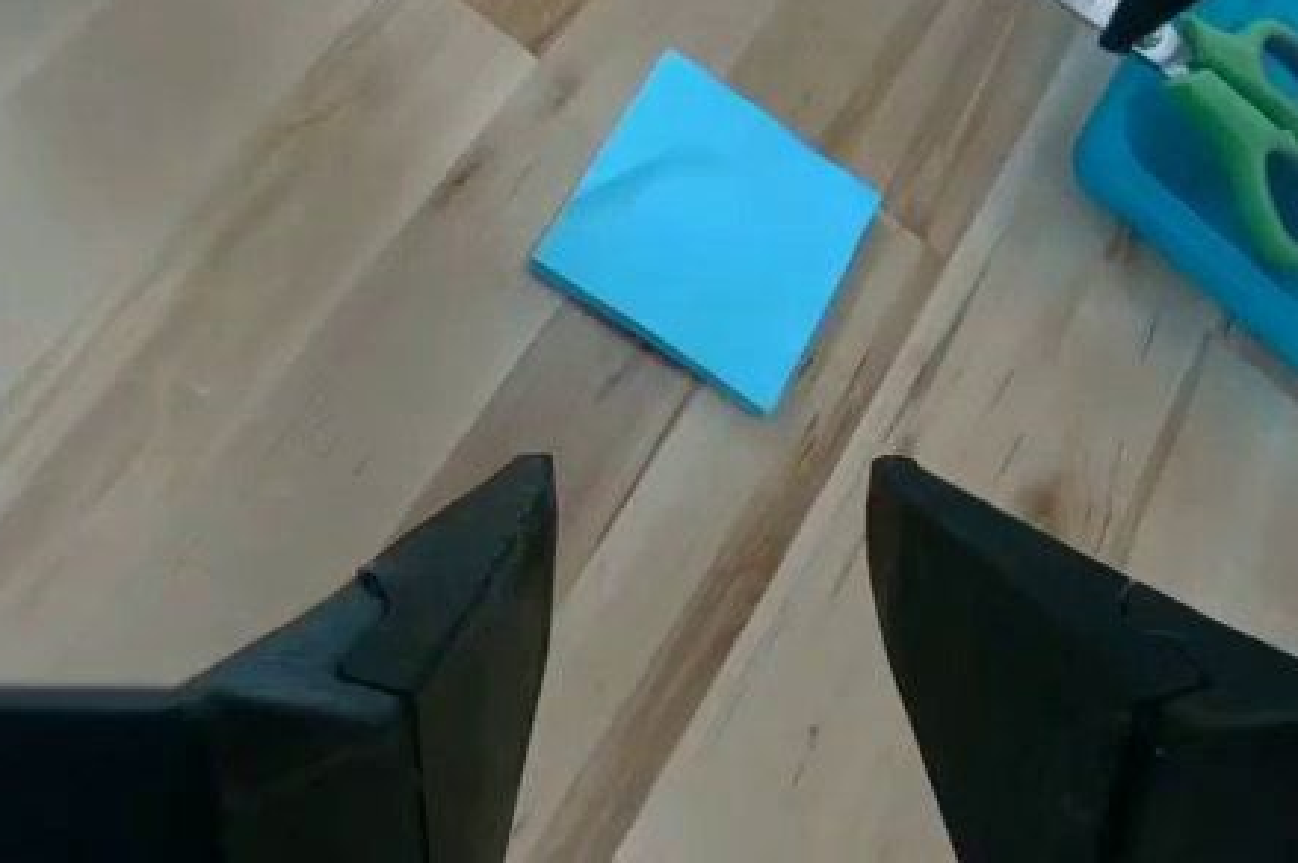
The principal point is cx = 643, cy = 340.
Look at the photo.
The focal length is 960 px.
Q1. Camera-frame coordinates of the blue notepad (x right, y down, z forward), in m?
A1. (0.016, -0.027, 0.264)

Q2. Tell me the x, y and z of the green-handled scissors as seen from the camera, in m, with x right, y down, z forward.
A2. (0.209, -0.065, 0.310)

